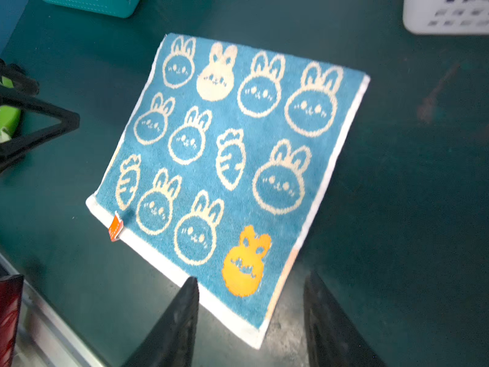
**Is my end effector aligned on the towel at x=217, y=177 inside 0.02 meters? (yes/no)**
no

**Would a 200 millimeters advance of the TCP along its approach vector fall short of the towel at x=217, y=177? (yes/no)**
no

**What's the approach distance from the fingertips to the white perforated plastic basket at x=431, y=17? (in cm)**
14 centimeters

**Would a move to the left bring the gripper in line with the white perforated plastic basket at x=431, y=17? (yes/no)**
no

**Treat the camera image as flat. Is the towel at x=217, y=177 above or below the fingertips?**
above

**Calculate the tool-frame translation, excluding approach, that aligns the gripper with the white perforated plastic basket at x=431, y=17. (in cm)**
right 16 centimeters, then up 12 centimeters

